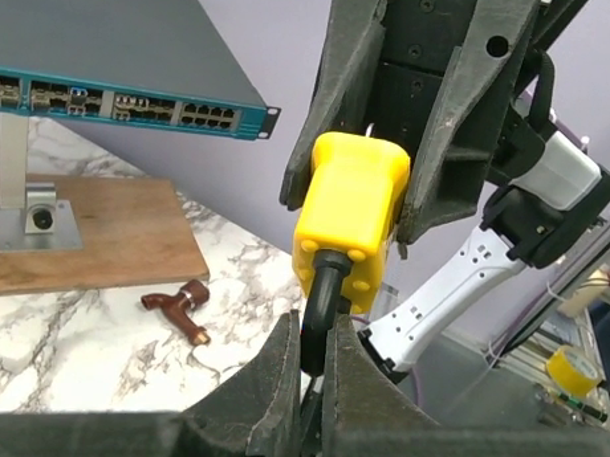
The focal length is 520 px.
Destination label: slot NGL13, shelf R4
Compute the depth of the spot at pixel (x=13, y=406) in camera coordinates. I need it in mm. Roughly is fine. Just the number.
555
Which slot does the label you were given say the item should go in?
NGL13
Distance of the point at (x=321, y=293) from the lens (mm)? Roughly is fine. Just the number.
134
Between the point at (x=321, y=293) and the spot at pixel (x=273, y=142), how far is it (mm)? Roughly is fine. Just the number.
755
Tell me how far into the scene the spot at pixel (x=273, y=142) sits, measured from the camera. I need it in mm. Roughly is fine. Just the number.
870
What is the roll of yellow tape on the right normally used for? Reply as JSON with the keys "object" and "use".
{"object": "roll of yellow tape", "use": "sticking, sealing or marking things"}
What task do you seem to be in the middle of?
Handling a yellow connector-like part, perhaps near network equipment
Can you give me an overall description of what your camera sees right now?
A marble-patterned surface holds a wooden board with a metal bracket, a small brown hammer-shaped object, and a rack-style network device with rows of ports raised above it. In front, a yellow piece with a black cable-like end is at the tips of dark gripper fingers, and a white and black robot arm is visible on the right. A roll of yellow tape sits among clutter in the background.
